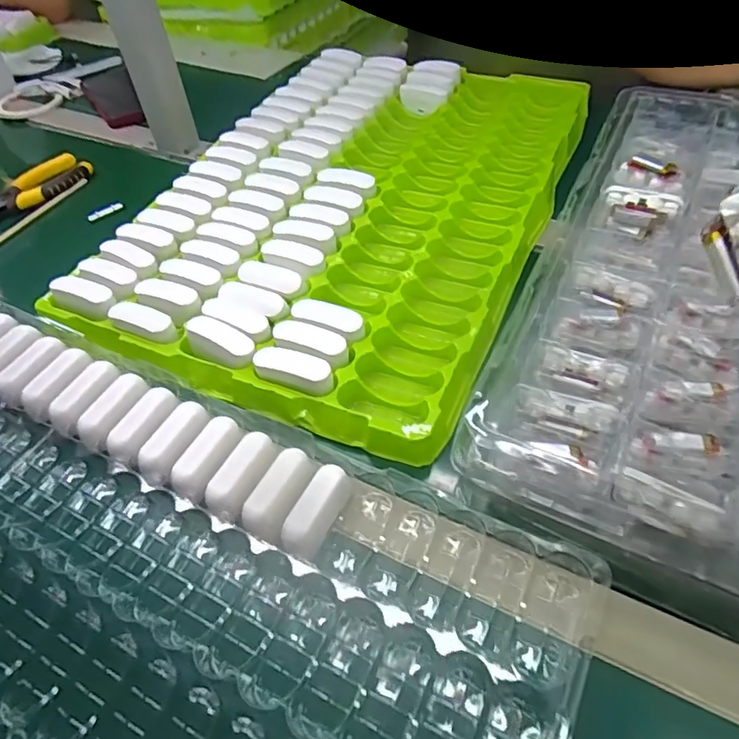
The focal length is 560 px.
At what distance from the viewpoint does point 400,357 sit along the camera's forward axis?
0.462 m

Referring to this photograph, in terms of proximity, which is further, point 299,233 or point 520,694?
point 299,233

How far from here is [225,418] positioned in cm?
40.8

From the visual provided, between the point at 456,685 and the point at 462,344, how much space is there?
238 millimetres

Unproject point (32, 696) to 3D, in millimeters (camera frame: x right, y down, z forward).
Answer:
(-191, 186, 316)

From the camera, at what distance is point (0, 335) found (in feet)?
1.560

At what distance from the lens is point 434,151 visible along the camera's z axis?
0.643 meters

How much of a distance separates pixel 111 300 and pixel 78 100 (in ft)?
1.684

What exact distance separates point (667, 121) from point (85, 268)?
0.572m

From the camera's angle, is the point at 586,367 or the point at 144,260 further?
the point at 144,260

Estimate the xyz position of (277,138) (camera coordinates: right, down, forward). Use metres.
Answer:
(-0.107, -0.269, 0.649)

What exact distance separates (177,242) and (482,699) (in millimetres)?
464

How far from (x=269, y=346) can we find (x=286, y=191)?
0.216 meters

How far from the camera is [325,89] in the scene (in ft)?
2.368

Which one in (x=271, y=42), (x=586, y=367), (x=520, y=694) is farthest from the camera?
(x=271, y=42)

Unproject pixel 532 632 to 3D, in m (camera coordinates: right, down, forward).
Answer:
(0.093, 0.151, 0.319)

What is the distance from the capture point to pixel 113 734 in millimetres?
303

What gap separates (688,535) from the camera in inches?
12.72

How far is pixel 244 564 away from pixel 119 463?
12.2 cm

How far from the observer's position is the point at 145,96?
2.087ft

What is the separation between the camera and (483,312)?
46.3 centimetres

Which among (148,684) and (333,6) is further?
(333,6)

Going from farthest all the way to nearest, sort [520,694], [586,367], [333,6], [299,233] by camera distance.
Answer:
[333,6]
[299,233]
[586,367]
[520,694]
